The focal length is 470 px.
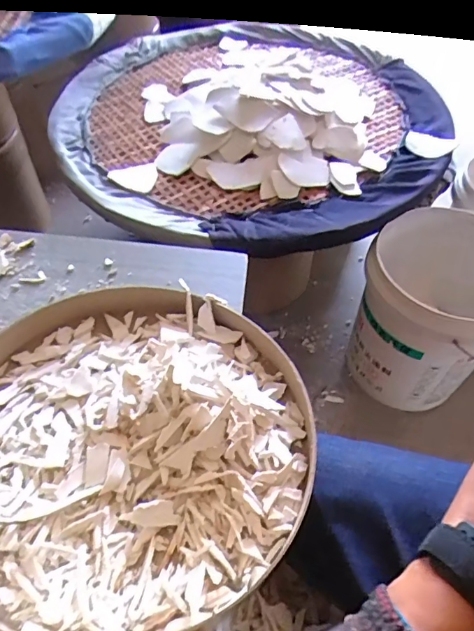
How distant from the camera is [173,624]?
0.315m

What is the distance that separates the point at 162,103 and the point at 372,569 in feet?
3.458

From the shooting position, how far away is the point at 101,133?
1052mm

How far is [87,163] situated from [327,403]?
0.712m

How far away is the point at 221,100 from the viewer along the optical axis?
0.994 metres

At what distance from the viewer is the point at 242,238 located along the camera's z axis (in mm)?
822

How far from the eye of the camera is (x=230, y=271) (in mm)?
567

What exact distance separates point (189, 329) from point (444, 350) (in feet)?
1.710

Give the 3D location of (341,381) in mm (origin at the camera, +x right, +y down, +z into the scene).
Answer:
(236, 149, 1069)

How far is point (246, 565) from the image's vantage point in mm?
348

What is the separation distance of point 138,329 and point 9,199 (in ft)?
2.907

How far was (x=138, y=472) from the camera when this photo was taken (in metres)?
0.375

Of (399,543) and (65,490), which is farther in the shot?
(399,543)

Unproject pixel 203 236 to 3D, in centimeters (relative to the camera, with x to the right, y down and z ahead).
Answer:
(-5.8, -14.0, 83.2)

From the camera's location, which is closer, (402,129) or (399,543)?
(399,543)

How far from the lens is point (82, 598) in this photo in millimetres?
323

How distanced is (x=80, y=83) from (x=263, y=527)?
1.184 m

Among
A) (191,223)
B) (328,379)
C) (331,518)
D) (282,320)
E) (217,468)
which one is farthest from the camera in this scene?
(282,320)

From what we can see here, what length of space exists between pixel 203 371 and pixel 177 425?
0.189ft

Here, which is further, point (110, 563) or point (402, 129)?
point (402, 129)

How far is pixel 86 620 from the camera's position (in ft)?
1.032

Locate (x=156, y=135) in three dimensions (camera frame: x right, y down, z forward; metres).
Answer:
(-0.176, -0.395, 1.032)

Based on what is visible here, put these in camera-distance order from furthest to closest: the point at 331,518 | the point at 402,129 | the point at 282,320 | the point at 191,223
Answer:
the point at 282,320 → the point at 402,129 → the point at 191,223 → the point at 331,518
